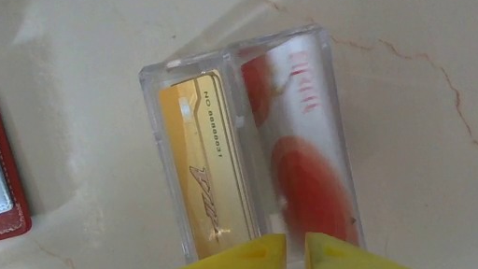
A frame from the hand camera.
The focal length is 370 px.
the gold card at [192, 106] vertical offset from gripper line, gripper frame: 0.015 m up
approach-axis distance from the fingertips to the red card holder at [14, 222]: 0.064 m
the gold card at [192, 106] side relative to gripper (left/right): left
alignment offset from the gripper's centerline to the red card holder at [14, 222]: 0.136 m left and 0.051 m down
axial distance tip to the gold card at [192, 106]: 0.057 m
